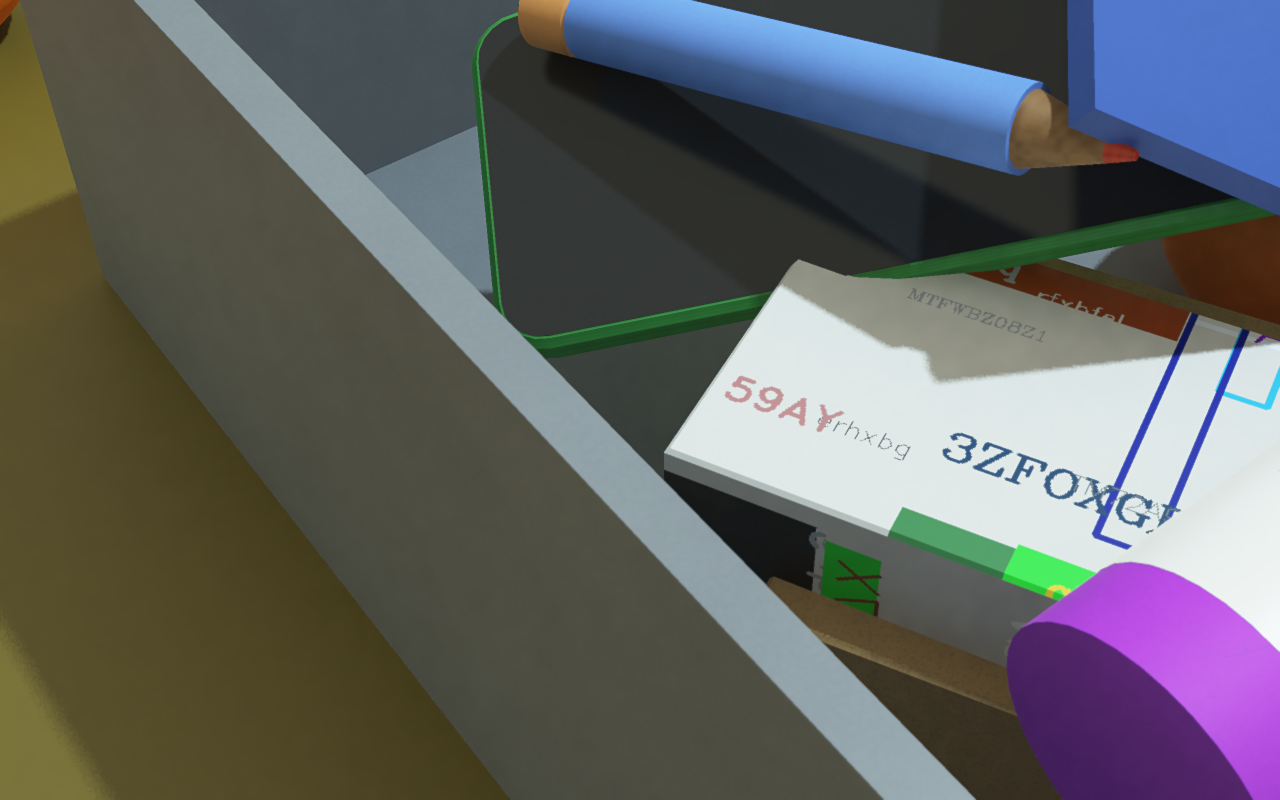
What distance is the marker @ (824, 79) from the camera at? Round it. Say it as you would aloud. thirty-three centimetres
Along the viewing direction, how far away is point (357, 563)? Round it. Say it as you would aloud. thirty-seven centimetres
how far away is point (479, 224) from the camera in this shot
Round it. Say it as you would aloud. forty-six centimetres
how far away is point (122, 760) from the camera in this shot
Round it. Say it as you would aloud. thirty-six centimetres
